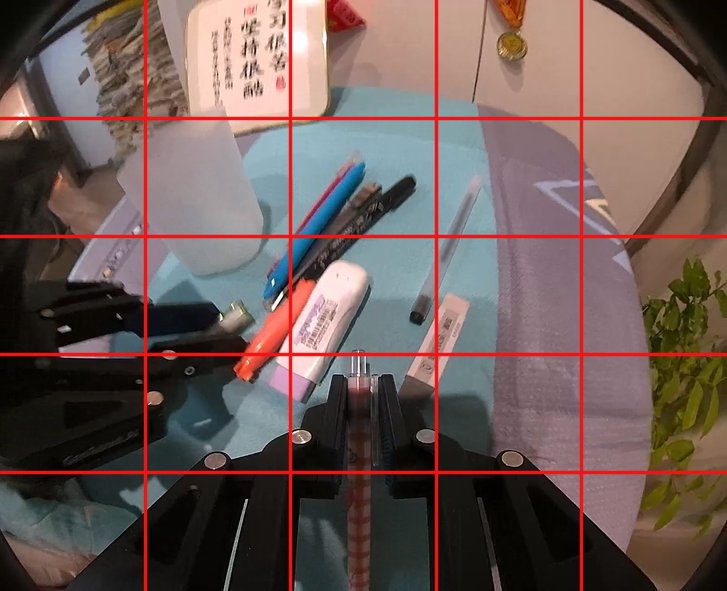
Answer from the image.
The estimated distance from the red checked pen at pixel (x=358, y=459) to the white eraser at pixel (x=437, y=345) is 6.8 centimeters.
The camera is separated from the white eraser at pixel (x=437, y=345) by 13.8 centimeters.
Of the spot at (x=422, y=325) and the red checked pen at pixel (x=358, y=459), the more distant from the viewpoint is the spot at (x=422, y=325).
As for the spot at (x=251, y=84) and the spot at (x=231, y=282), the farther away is the spot at (x=251, y=84).
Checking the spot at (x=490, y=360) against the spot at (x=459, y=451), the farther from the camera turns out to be the spot at (x=490, y=360).
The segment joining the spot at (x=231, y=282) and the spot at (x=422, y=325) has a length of 12.7 centimeters.
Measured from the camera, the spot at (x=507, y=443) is 11.9 centimeters away.
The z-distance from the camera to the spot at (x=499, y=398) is 13.1 centimeters.
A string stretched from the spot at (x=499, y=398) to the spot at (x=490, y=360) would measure 2.2 centimeters.
